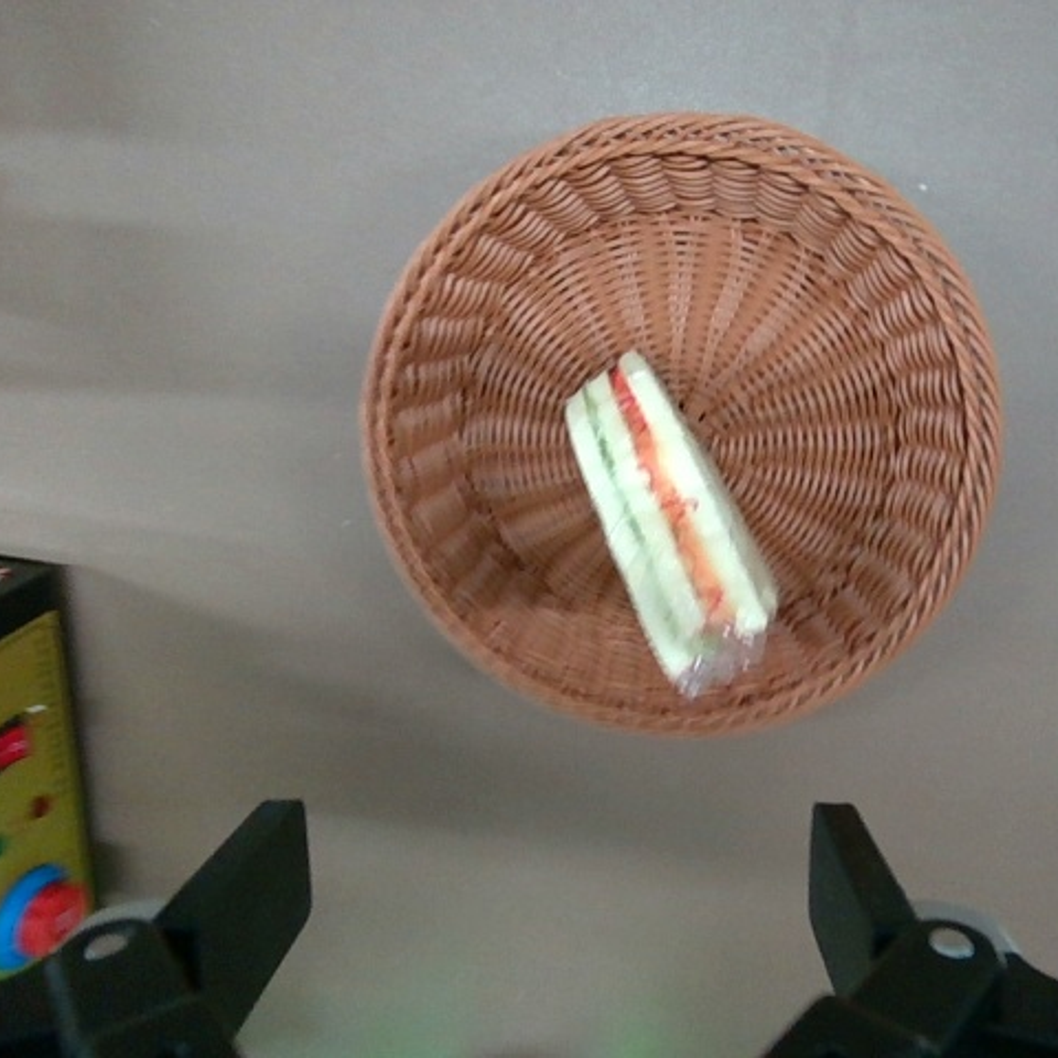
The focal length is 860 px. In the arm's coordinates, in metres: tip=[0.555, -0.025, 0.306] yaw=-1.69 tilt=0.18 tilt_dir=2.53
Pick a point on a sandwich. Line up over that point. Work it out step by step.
Sandwich: pixel (664, 516)
Going straight down, the gripper lands at: (641, 498)
Offset right in the image ≈ 0.010 m
Offset up in the image ≈ -0.006 m
Image right, in the arm's axes = (cos(yaw), sin(yaw)) = (cos(-1.69), sin(-1.69)) = (-0.119, -0.993)
Image up, in the arm's axes = (-sin(yaw), cos(yaw)) = (0.993, -0.119)
Move = offset right * image right + offset up * image up = 0.010 * (-0.119, -0.993) + (-0.006) * (0.993, -0.119) = (-0.007, -0.009) m
Target = tip + move = (0.555, -0.025) + (-0.007, -0.009) = (0.548, -0.034) m
Distance to move = sqrt((-0.007)^2 + (-0.009)^2) = 0.011 m
Lined up before moving (within 0.02 m)? 0.011 < 0.02, so yes
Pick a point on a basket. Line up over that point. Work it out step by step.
Basket: pixel (470, 441)
Going straight down, the gripper lands at: (641, 498)
Offset right in the image ≈ -0.094 m
Offset up in the image ≈ 0.009 m
Image right, in the arm's axes = (cos(yaw), sin(yaw)) = (cos(-1.69), sin(-1.69)) = (-0.119, -0.993)
Image up, in the arm's axes = (-sin(yaw), cos(yaw)) = (0.993, -0.119)
Move = offset right * image right + offset up * image up = -0.094 * (-0.119, -0.993) + 0.009 * (0.993, -0.119) = (0.020, 0.092) m
Target = tip + move = (0.555, -0.025) + (0.020, 0.092) = (0.575, 0.067) m
Distance to move = sqrt(0.020^2 + 0.092^2) = 0.094 m
Lined up before moving (within 0.02 m)? 0.094 >= 0.02, so no
